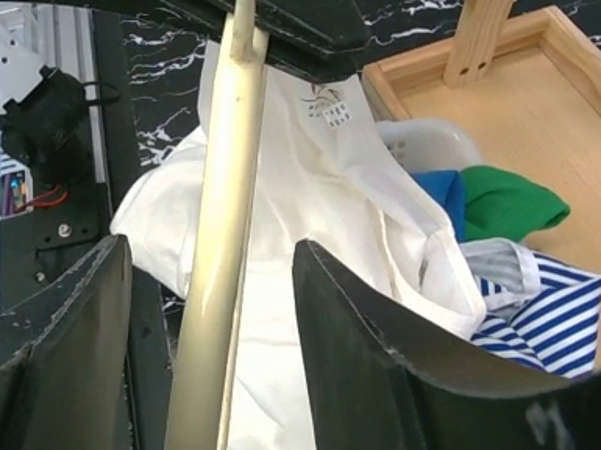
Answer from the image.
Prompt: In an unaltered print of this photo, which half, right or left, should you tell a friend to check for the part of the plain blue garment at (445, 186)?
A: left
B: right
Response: B: right

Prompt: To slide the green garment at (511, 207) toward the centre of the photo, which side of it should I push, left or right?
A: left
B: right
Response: B: right

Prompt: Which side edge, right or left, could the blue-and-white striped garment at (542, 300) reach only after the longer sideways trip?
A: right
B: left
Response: B: left

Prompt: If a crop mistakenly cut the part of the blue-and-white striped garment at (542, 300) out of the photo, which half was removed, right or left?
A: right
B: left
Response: A: right

